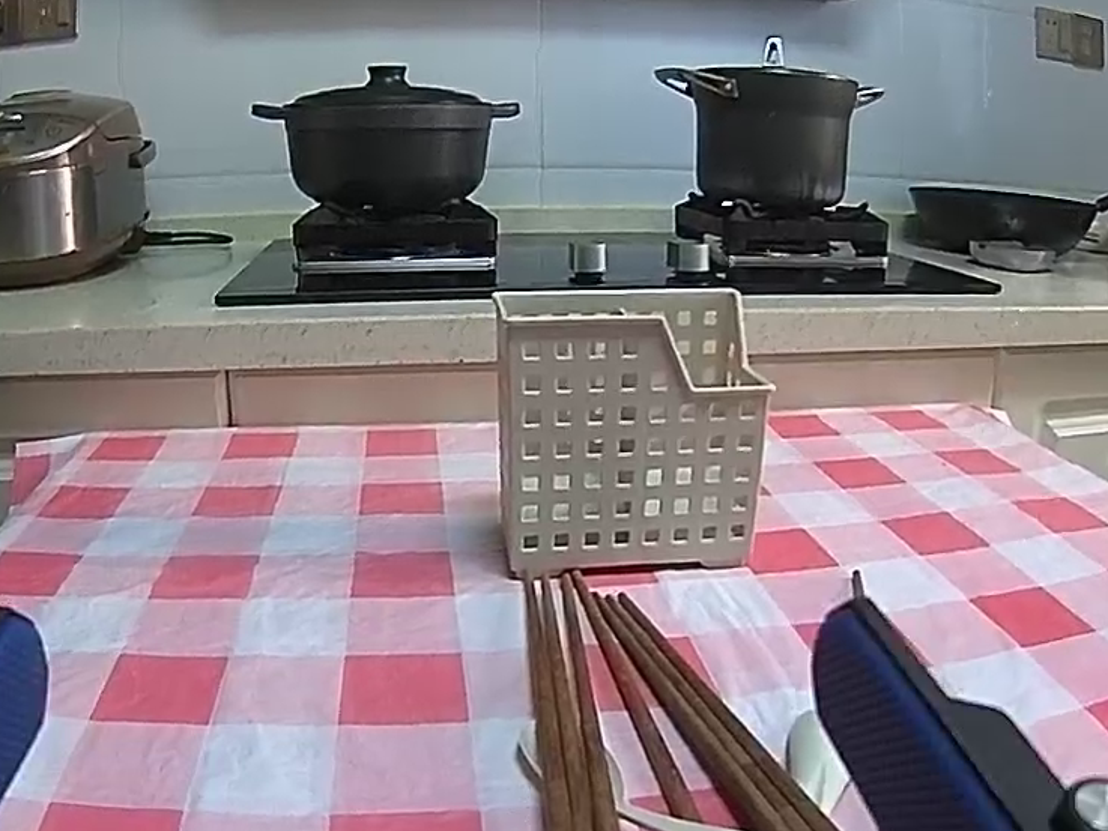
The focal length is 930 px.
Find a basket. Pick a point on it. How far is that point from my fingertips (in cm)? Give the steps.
Where the fingertips would meet: pixel (429, 597), depth: about 13.1 cm
Basket: pixel (630, 400), depth: about 47.5 cm
Forward = object depth - fingertip depth = 47.5 - 13.1 = 34.4 cm
Right of the fingertips: about 10.4 cm
Down from the fingertips: about -1.1 cm
Total distance = sqrt(forward^2 + right^2 + down^2) = sqrt(34.4^2 + 10.4^2 + (-1.1)^2) = 36.0 cm
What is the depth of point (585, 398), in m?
0.475
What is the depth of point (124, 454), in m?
0.711
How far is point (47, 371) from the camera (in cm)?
74.2
